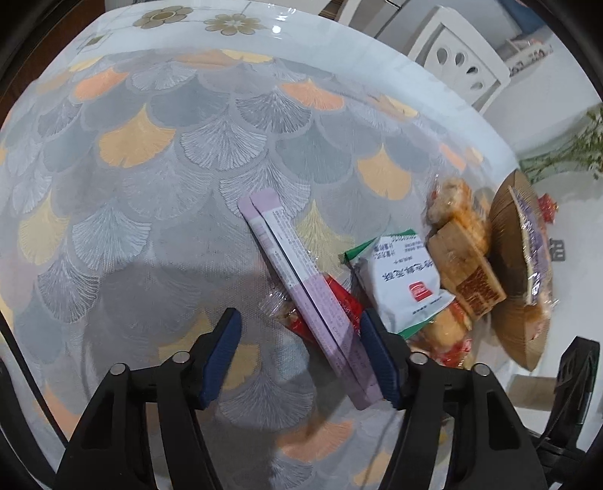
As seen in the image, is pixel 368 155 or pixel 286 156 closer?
pixel 286 156

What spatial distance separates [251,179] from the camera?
0.440ft

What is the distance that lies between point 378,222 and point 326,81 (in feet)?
0.487

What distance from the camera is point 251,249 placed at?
5.04 inches

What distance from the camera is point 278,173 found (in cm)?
14.1

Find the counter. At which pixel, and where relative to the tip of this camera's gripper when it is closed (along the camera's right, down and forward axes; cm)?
[158, 211], offset (-7.8, -5.8, -1.8)

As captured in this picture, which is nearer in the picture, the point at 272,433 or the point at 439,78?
the point at 272,433

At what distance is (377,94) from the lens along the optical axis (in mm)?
208

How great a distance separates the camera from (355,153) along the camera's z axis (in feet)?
0.545

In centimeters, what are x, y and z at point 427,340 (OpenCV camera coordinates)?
(9.5, 6.5, 14.4)

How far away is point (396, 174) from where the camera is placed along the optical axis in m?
0.179

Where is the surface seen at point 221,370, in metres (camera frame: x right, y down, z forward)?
(-0.031, 0.047, 0.081)

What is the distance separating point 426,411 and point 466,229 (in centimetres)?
17.1

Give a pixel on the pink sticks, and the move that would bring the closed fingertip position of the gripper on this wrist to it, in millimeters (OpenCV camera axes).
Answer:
(302, 287), offset (2, -17, -10)

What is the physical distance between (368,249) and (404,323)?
0.165 feet

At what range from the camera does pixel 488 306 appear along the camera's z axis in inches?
5.50

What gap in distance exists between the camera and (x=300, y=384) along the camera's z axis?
0.124 m

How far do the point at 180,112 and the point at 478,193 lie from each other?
0.341 meters
